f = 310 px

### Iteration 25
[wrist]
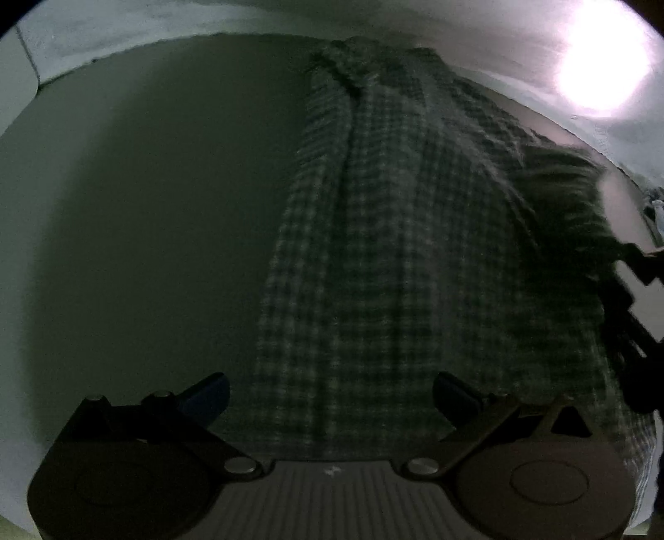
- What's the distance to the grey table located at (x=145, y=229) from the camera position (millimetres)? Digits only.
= 201
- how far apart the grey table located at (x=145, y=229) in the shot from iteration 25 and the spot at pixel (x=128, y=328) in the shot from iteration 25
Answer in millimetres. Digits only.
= 79

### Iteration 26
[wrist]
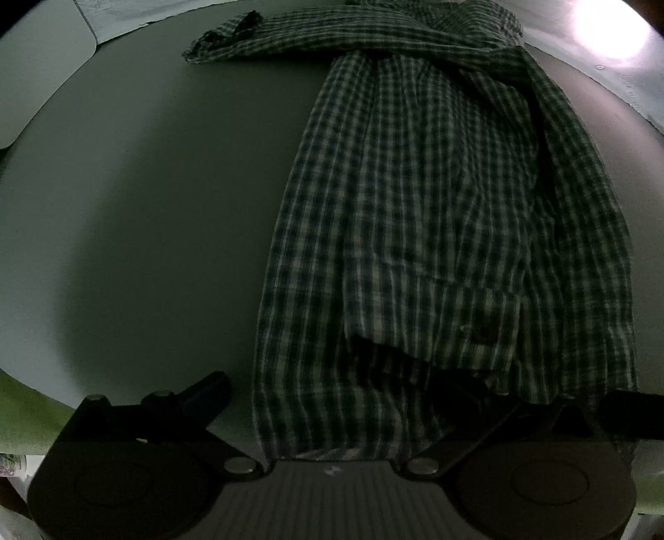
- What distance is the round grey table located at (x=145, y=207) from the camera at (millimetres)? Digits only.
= 185
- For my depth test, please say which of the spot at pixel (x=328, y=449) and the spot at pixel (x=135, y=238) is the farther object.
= spot at pixel (x=135, y=238)
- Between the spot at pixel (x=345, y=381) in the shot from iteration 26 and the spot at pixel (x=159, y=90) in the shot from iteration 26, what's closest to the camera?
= spot at pixel (x=345, y=381) in the shot from iteration 26

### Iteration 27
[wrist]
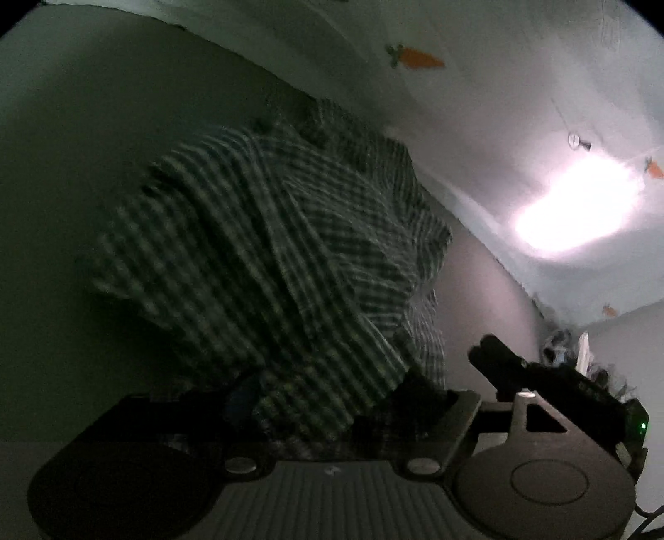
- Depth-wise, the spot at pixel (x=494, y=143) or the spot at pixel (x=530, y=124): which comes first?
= spot at pixel (x=530, y=124)
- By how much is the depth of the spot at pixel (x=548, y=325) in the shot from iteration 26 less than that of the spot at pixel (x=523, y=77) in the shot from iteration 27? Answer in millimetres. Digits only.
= 129

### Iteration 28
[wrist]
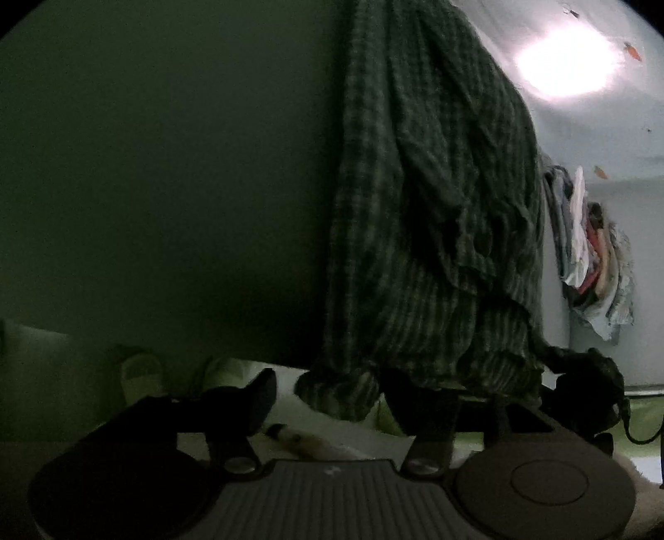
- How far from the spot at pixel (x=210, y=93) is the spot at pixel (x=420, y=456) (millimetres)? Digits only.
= 127
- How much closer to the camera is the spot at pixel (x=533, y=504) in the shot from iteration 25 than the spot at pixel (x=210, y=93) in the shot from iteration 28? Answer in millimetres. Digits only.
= 44
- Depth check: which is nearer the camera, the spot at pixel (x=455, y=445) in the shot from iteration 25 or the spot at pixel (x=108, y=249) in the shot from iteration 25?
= spot at pixel (x=455, y=445) in the shot from iteration 25
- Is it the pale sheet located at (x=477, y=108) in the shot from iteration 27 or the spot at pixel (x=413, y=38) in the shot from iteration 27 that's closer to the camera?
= spot at pixel (x=413, y=38) in the shot from iteration 27
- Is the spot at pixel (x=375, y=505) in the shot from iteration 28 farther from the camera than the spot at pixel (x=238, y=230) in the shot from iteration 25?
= no
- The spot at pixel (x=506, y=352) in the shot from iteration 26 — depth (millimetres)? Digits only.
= 136
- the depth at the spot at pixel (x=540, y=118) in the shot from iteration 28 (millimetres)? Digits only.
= 613
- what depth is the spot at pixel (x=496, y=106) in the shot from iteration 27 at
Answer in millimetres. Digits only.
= 332
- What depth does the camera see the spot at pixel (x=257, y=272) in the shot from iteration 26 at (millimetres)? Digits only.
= 171
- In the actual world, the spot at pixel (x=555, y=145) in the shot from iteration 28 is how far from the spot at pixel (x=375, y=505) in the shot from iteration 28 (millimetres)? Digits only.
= 1030
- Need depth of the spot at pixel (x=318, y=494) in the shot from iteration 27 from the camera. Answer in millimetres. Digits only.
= 50
